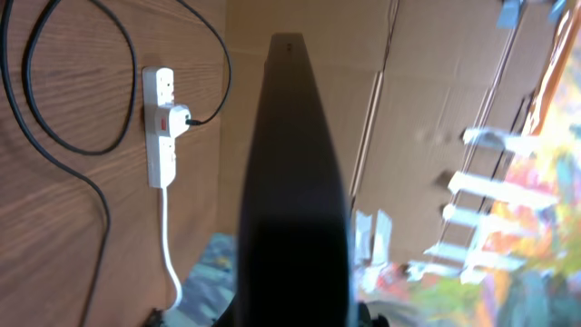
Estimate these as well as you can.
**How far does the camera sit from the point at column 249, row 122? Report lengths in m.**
Relative to the camera, the point at column 249, row 122 sits at a depth of 0.893 m.

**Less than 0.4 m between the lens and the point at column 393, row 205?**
no

